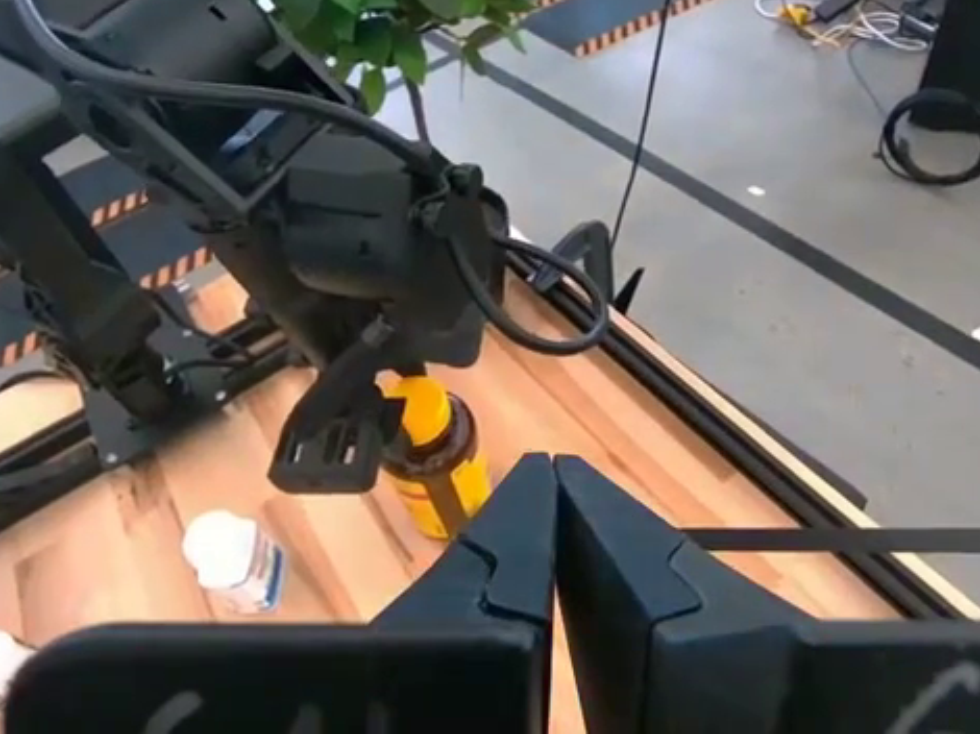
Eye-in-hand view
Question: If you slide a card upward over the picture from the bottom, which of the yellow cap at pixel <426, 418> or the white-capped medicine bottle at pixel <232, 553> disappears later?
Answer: the yellow cap

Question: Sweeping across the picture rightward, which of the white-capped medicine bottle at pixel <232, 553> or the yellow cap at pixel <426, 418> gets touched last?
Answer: the yellow cap

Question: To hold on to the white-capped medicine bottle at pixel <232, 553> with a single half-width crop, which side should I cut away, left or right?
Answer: right

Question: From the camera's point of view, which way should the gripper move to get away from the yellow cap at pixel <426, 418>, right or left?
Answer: right

